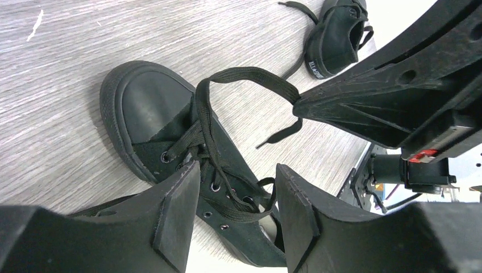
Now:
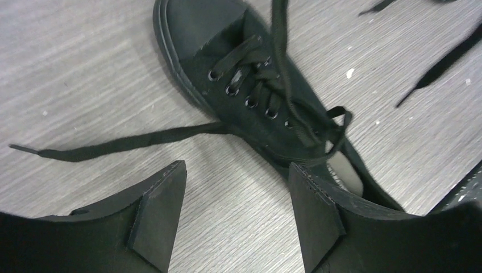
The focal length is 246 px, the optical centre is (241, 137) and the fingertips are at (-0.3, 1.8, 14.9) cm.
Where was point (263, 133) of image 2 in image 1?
[209, 204]
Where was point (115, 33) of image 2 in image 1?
[46, 106]
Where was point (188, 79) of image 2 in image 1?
[140, 160]
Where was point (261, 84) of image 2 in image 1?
[207, 162]
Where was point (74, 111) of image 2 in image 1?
out of view
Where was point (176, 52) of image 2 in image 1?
[129, 135]
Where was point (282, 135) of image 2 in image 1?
[224, 203]
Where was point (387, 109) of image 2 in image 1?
[287, 161]
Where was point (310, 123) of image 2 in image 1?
[246, 192]
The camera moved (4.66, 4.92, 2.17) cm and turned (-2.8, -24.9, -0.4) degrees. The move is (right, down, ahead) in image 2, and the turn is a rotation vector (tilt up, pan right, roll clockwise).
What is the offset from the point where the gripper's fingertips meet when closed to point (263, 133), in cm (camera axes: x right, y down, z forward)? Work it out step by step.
Same point in image 1: (209, 204)
Lens distortion: small
Without the rotation = (209, 204) rotated by (2.8, 24.9, 0.4) degrees = (318, 194)
Disparity in y = 194 - 133 = 61 px
Pixels from centre = 194 - 137 = 57 px
Depth = (focal length * move down - pixels from centre * move ahead) / disparity = (246 * 4.92 - 57 * 2.17) / 61 = (1210.32 - 123.69) / 61 = 1086.63 / 61 = 17.8 cm
Right of the camera = (x - centre x) * depth / focal length = (263 - 241) * 17.8 / 246 = 1.6 cm
Down from the camera = (y - centre y) * depth / focal length = (133 - 137) * 17.8 / 246 = -0.3 cm
Offset = (right, down, depth) - fingertips = (1.6, -0.3, 17.8) - (-0.3, 1.8, 14.9) = (1.9, -2.1, 2.9) cm
If I closed now, would that point be between the fingertips? no
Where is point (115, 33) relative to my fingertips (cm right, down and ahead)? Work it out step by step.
Same point in image 1: (46, 106)
Lens distortion: small
Without the rotation = (46, 106) rotated by (2.8, 24.9, 0.4) degrees = (181, 100)
Disparity in y = 100 - 33 = 67 px
Pixels from centre = 100 - 137 = -37 px
Depth = (focal length * move down - pixels from centre * move ahead) / disparity = (246 * 4.92 - (-37) * 2.17) / 67 = (1210.32 - (-80.29)) / 67 = 1290.61 / 67 = 19.3 cm
Right of the camera = (x - centre x) * depth / focal length = (115 - 241) * 19.3 / 246 = -9.9 cm
Down from the camera = (y - centre y) * depth / focal length = (33 - 137) * 19.3 / 246 = -8.2 cm
Offset = (right, down, depth) - fingertips = (-9.9, -8.2, 19.3) - (-0.3, 1.8, 14.9) = (-9.6, -10.0, 4.4) cm
If I closed now, would that point be between the fingertips? no
